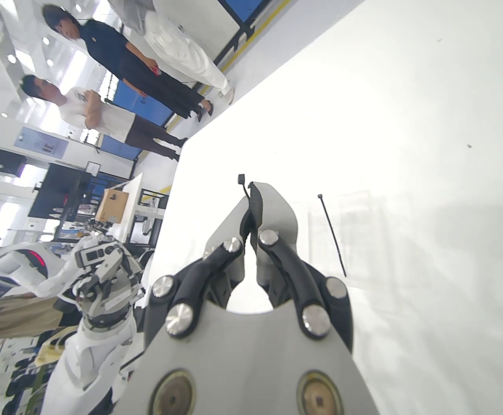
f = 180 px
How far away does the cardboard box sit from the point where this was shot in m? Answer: 1.54 m
